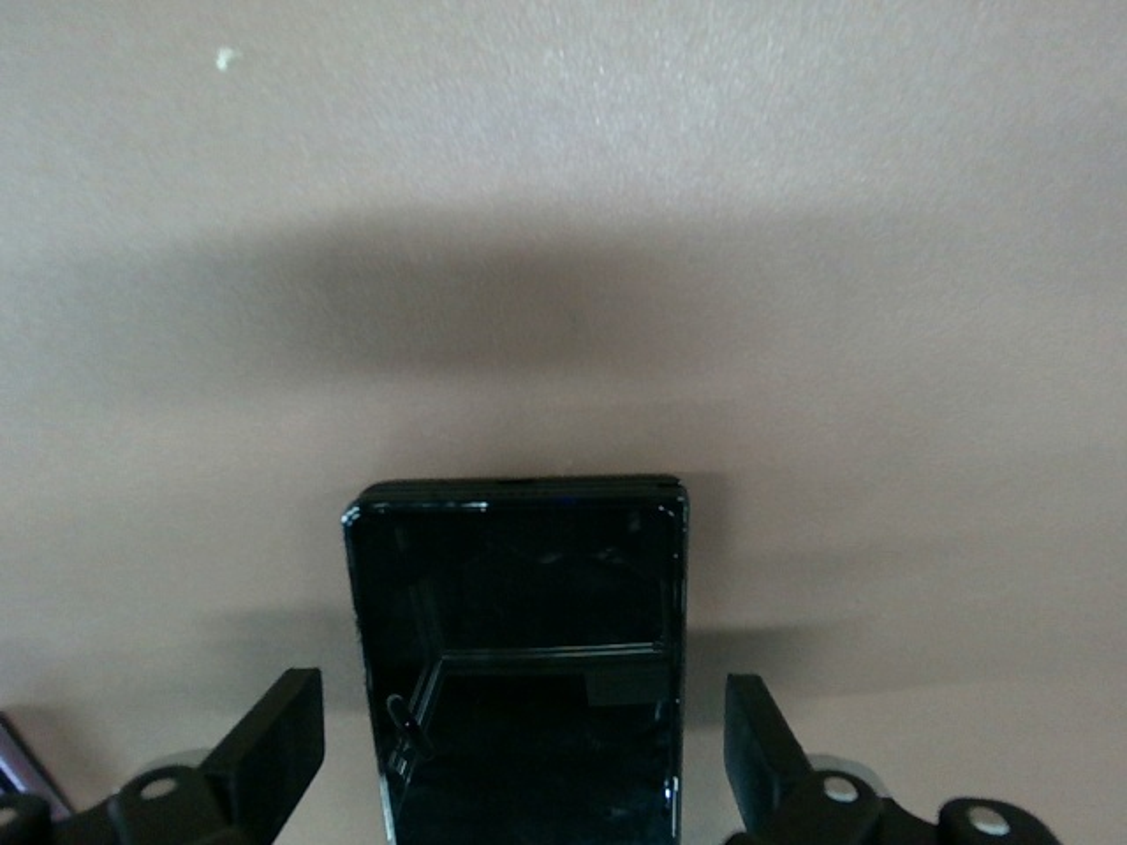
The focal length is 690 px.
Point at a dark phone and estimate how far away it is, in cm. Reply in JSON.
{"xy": [522, 602], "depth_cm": 14.5}
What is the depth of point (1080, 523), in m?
0.151
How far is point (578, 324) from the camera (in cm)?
13.7
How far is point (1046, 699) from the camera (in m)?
0.166
